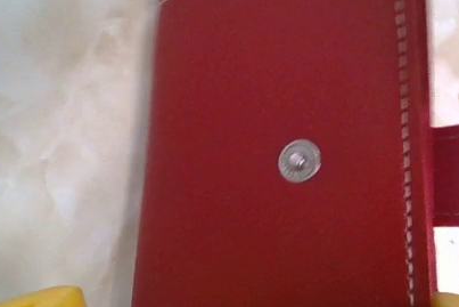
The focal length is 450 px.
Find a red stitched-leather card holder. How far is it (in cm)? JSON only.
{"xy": [280, 191], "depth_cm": 10.0}
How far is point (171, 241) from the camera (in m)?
0.111
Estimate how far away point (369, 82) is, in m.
0.095
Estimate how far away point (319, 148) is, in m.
0.098
